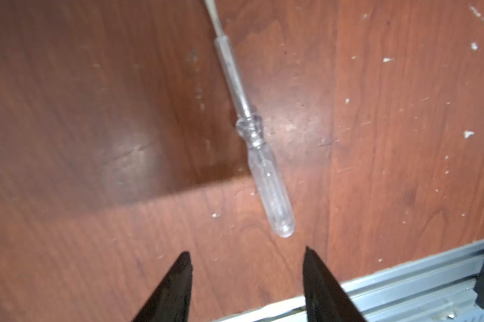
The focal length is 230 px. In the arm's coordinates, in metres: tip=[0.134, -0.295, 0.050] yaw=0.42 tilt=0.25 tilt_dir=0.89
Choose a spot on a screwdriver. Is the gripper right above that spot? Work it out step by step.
Screwdriver: pixel (267, 175)
Spot straight below the gripper: (231, 196)
Gap right in the image ≈ 0.020 m
Gap up in the image ≈ 0.014 m
Image right, in the arm's axes = (cos(yaw), sin(yaw)) = (cos(0.42), sin(0.42)) = (0.913, 0.408)
Image up, in the arm's axes = (-sin(yaw), cos(yaw)) = (-0.408, 0.913)
Move = gap right · image right + gap up · image up = 0.020 · (0.913, 0.408) + 0.014 · (-0.408, 0.913) = (0.013, 0.021) m
New position = tip + move = (0.134, -0.295) + (0.013, 0.021) = (0.147, -0.274) m
Distance to move = √(0.013² + 0.021²) = 0.025 m
Lined up (within 0.02 m)? 0.025 ≥ 0.02, so no
